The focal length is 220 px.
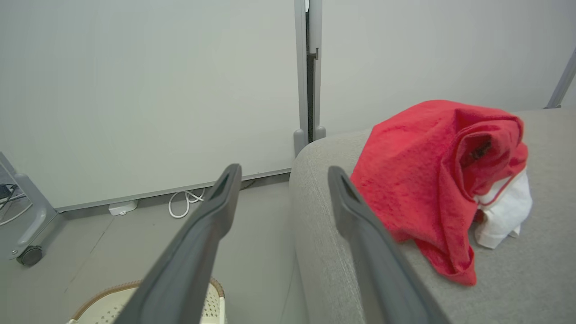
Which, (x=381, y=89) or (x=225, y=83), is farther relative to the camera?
(x=381, y=89)

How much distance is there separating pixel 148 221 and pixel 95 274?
0.216 meters

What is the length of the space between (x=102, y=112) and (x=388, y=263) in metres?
0.836

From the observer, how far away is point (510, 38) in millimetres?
724

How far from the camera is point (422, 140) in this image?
0.735 ft

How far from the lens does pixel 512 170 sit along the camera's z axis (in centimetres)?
20.7

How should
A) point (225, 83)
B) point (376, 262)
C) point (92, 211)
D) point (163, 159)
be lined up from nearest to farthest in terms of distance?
point (376, 262) → point (225, 83) → point (163, 159) → point (92, 211)

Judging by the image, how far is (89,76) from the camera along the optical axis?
0.584m

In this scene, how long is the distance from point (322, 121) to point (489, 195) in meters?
0.615

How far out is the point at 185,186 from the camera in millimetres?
827

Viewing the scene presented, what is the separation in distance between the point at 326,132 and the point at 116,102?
2.240ft

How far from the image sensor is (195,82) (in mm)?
646

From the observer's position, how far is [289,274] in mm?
596

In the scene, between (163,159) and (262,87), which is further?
(163,159)

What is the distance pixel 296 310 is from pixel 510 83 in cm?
114.2

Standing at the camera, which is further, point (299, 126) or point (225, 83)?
point (299, 126)

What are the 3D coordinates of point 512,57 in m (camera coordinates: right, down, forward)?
(0.842, -0.382, 0.764)

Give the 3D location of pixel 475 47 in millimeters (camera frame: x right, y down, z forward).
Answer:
(654, -389, 723)

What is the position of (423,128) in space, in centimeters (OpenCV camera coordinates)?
(15.7, -3.6, 24.8)

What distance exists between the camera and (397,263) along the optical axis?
63mm

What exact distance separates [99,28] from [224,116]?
1.260 ft

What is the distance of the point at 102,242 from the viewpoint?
0.725 m

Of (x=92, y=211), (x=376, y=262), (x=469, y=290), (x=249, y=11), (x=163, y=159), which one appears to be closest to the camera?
(x=376, y=262)
